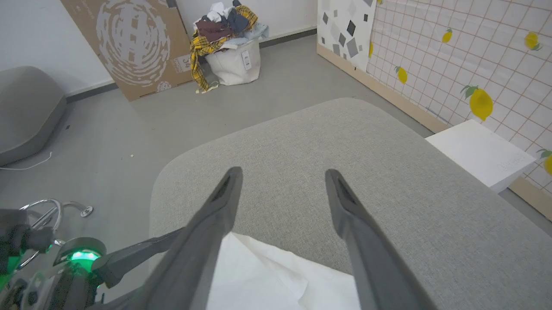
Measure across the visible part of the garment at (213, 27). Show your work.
Actual size ≈ 14.9 cm
Endpoints: (199, 34), (222, 24)
Size in pixels = √((222 − 199)² + (34 − 24)²) = 25 px
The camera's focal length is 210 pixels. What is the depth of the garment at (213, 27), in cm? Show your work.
Depth = focal length × actual size / size in pixels = 210 × 14.9 / 25 = 125.2 cm
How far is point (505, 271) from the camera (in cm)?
21.9
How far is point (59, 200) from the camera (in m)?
0.981
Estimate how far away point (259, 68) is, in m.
1.632
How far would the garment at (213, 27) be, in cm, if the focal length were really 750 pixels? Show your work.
Depth = focal length × actual size / size in pixels = 750 × 14.9 / 25 = 447.0 cm
